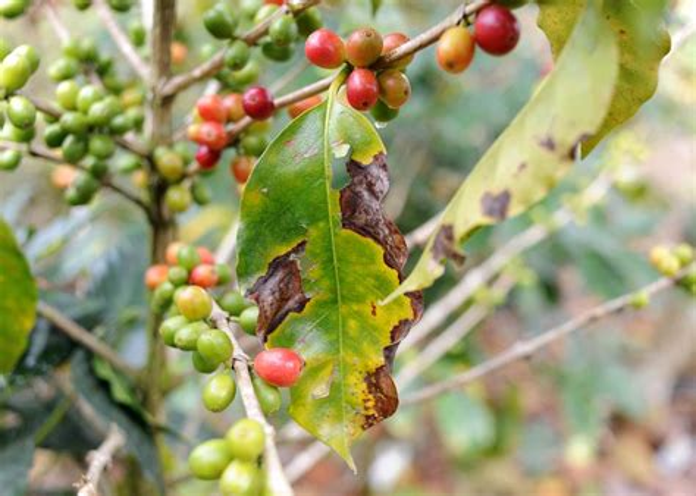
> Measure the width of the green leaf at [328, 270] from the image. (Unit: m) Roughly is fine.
Around 0.05 m, I'd say.
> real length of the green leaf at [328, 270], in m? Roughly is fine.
Around 0.12 m long.
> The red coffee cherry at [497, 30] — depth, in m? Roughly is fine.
It's roughly 0.33 m from the lens.
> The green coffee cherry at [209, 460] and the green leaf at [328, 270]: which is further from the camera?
The green leaf is the farther one.
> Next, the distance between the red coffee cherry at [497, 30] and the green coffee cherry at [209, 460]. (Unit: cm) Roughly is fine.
It's about 15 cm.
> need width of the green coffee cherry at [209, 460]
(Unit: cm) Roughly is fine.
It measures about 1 cm.
